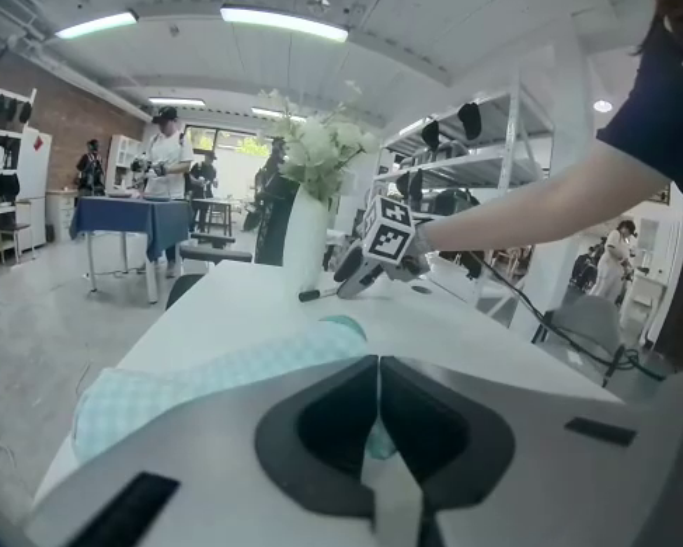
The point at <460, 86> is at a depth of 1.683 meters.
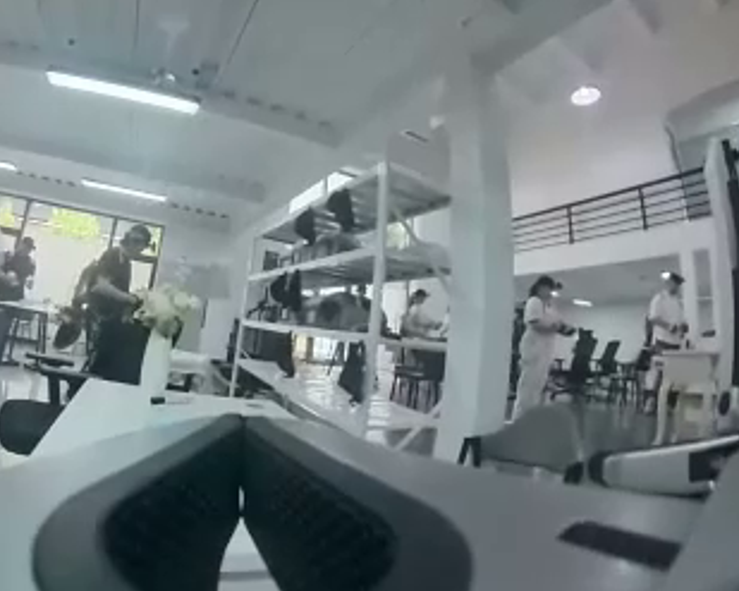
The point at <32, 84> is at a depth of 1.966 meters.
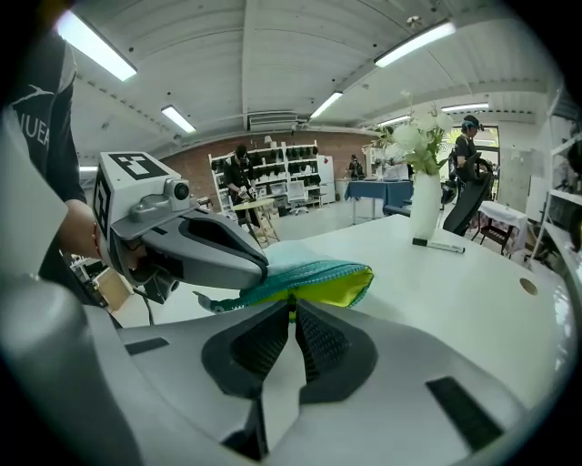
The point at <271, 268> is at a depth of 0.115 meters.
